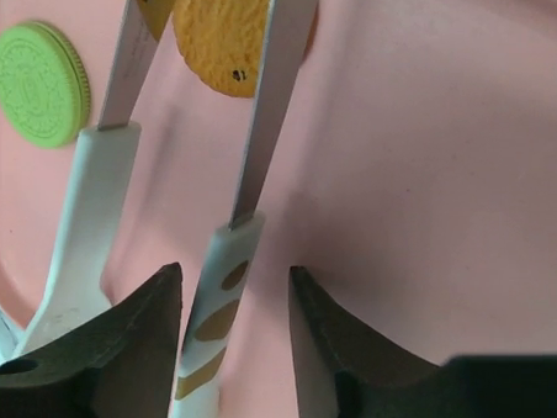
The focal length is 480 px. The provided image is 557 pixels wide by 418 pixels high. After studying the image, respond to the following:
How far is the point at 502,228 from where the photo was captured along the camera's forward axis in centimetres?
11.8

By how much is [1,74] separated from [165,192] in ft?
0.26

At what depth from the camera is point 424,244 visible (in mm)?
129

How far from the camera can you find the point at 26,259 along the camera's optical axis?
230 millimetres

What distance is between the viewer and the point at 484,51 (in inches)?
4.17

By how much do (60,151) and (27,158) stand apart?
24 millimetres

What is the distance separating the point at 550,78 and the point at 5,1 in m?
0.18

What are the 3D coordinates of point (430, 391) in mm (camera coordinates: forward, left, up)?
(39, -12, -15)

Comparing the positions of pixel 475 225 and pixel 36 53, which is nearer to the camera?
pixel 475 225

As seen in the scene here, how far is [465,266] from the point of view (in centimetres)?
12.6

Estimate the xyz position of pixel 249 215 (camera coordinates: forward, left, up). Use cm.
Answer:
(13.2, 0.8, -0.2)

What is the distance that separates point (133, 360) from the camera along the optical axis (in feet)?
0.28

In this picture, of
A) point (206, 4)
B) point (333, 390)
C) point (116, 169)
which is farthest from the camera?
point (116, 169)

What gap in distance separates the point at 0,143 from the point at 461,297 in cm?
19.2

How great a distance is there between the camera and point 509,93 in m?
0.11

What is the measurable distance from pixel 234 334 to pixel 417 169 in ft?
0.31

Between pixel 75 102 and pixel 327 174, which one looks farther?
pixel 75 102

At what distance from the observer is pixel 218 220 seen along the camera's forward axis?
16.0 cm

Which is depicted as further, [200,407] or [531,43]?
[200,407]

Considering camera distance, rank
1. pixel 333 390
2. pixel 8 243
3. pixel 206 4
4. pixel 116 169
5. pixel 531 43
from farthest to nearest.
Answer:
pixel 8 243, pixel 116 169, pixel 206 4, pixel 531 43, pixel 333 390

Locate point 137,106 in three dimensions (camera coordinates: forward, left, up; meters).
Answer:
(0.159, 0.047, 0.034)

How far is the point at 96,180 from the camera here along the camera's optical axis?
0.14m
